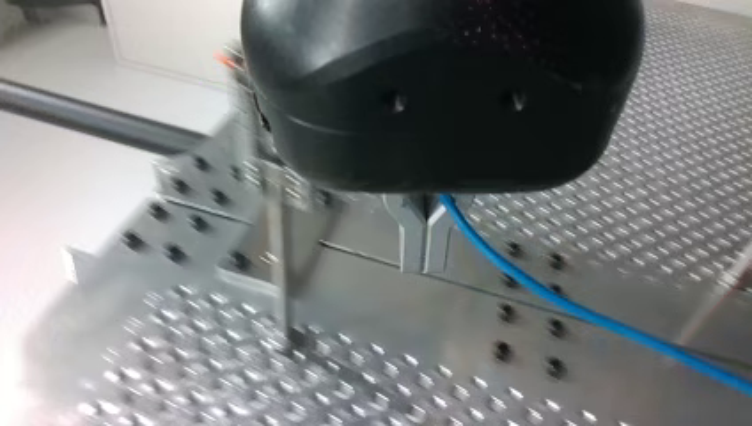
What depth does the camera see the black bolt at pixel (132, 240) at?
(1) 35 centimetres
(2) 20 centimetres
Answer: (1)
